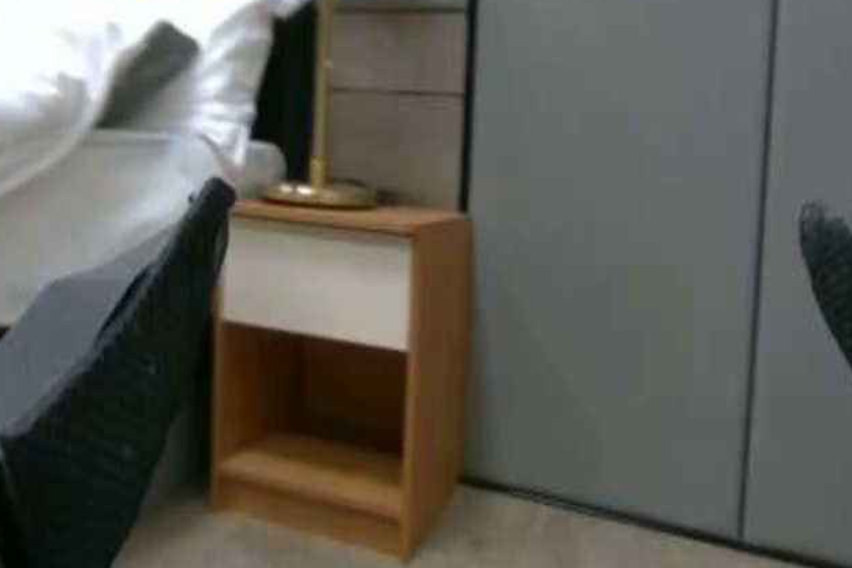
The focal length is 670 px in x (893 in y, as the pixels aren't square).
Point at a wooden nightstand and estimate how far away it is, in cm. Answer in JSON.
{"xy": [342, 369], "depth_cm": 143.9}
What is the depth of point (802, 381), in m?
1.160
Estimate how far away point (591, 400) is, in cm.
129.5
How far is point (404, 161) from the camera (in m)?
1.383
